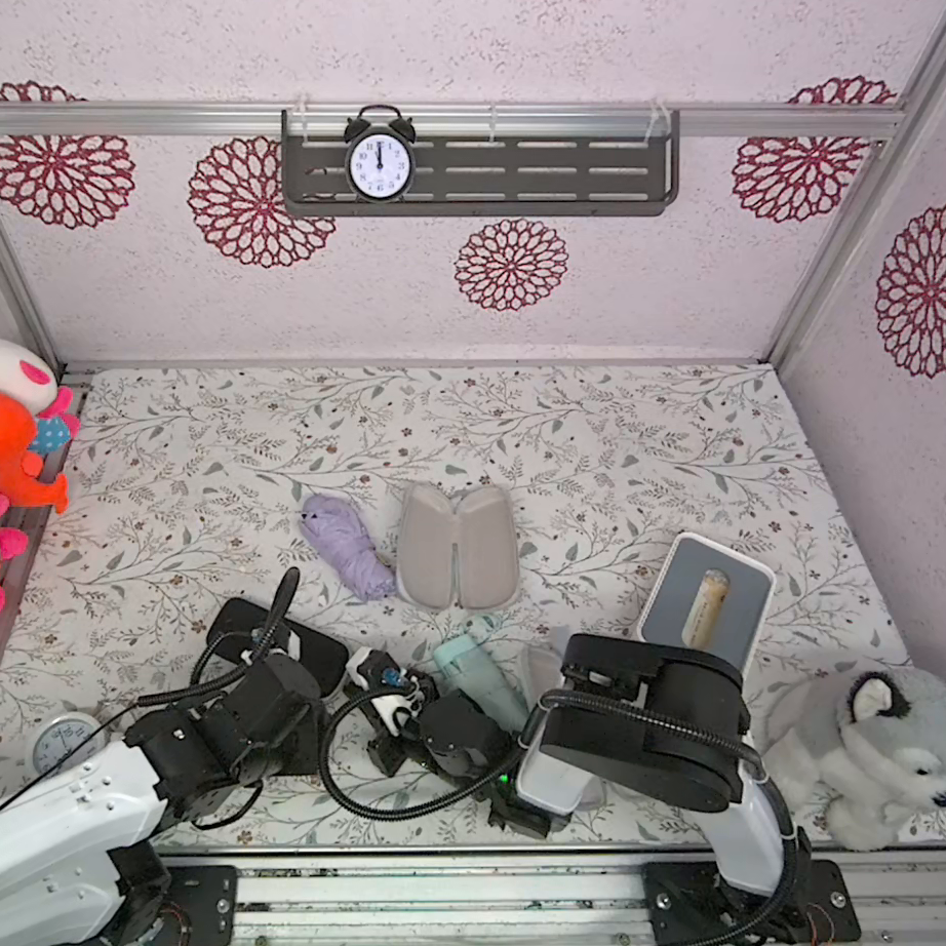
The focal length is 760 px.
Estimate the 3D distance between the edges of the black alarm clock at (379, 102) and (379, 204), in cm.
12.6
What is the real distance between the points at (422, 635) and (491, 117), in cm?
64.2
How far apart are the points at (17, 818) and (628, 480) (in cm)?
86.1
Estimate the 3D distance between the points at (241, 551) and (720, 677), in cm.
64.9
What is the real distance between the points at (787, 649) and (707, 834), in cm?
41.2
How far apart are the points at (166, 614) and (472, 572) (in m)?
0.394
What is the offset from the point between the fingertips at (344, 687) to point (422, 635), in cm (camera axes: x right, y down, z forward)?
9.4, -4.7, 5.4
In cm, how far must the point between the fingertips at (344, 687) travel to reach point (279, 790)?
12.9
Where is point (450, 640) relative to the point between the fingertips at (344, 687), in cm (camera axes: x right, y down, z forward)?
12.8, -4.6, 3.6
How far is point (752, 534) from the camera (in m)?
1.043
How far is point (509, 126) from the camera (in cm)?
95.0
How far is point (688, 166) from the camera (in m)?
1.025
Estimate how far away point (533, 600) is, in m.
0.979
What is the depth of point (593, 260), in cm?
114.5
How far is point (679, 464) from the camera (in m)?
1.117
